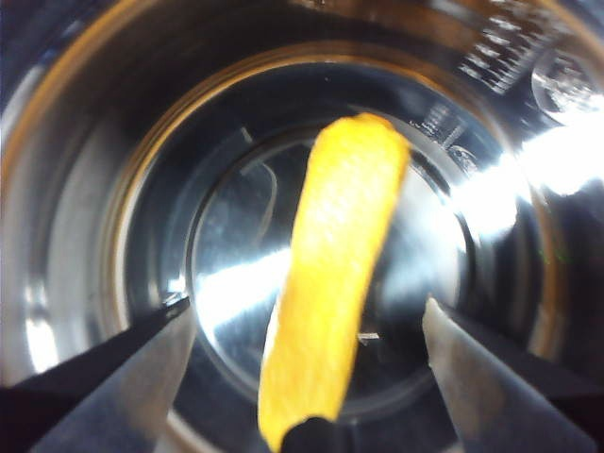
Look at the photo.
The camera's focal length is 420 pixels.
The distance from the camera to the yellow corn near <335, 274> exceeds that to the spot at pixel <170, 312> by 36 mm.
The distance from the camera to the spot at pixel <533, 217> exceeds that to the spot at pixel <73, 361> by 86 mm.
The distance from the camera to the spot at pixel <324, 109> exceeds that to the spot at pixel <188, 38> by 46 mm.
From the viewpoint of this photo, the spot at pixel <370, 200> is 151 mm away.
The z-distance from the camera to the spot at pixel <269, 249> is 214 mm.
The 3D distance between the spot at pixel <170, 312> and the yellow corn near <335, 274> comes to 59 mm.
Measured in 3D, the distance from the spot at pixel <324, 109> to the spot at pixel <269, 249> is 73 mm.
